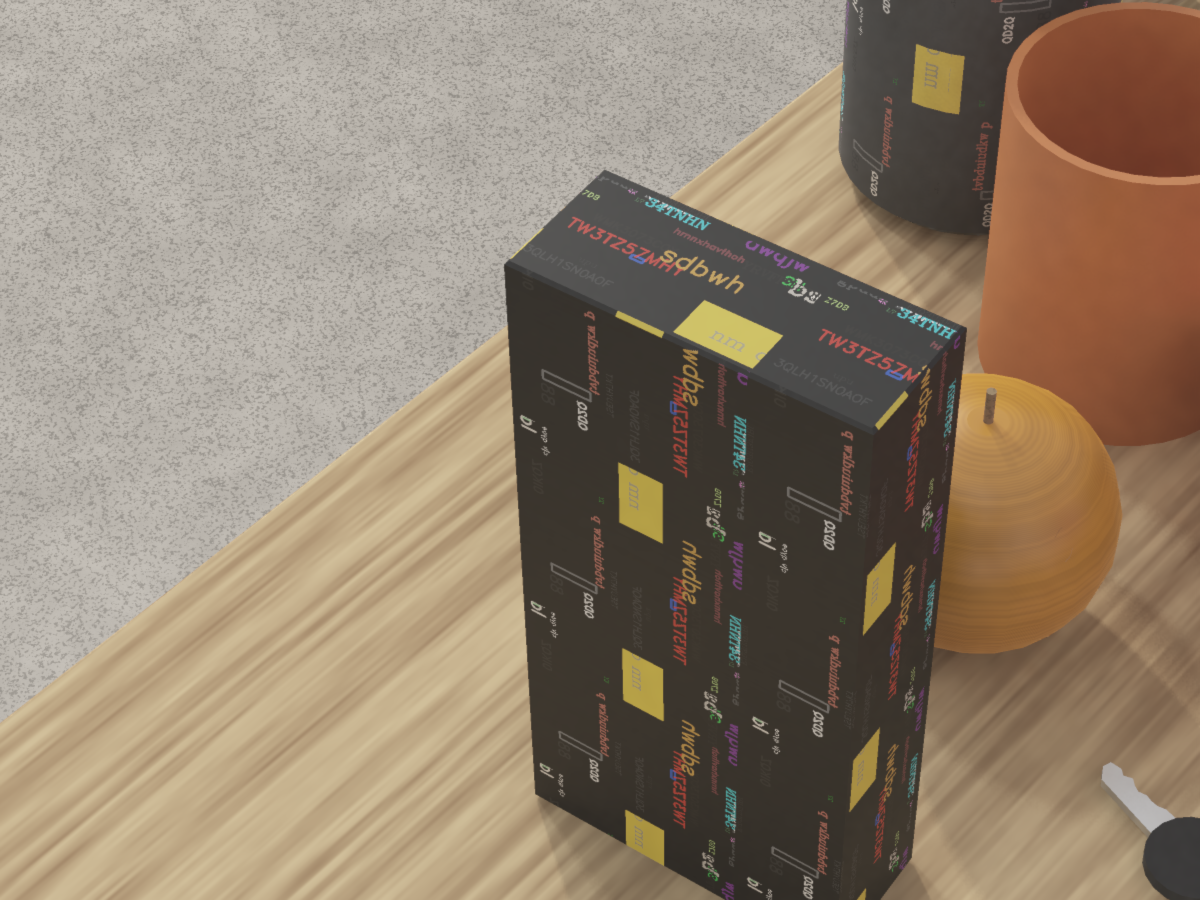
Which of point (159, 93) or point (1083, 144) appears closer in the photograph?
point (1083, 144)

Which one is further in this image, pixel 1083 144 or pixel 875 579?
pixel 1083 144

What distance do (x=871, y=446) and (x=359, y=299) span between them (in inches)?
63.61

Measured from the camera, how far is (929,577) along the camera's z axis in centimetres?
58.7

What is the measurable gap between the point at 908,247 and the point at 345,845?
0.26 meters

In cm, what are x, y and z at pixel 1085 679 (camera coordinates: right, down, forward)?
(12.4, 5.8, 70.6)

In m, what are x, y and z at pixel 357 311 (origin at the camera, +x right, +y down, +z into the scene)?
(-0.184, -0.105, 2.109)

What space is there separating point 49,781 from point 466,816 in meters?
0.10

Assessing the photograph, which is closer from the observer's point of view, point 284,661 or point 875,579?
point 875,579

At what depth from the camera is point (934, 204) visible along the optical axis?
81.2cm

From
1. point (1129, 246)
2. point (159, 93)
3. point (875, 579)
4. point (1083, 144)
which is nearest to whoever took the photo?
point (875, 579)

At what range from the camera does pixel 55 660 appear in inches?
73.77

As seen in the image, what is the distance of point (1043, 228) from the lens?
723 mm

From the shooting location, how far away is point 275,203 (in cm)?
219.8

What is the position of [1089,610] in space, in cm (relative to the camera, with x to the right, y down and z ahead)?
(12.7, 4.2, 72.2)

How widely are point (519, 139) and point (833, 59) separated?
0.28m

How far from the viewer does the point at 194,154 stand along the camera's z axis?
7.357ft

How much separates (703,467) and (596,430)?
2.7 centimetres

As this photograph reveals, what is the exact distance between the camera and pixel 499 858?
67.1 cm

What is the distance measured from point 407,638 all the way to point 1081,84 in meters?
0.24

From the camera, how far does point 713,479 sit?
56.0cm

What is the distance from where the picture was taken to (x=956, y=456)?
67.2cm

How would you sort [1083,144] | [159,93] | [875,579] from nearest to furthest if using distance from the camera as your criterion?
[875,579] < [1083,144] < [159,93]
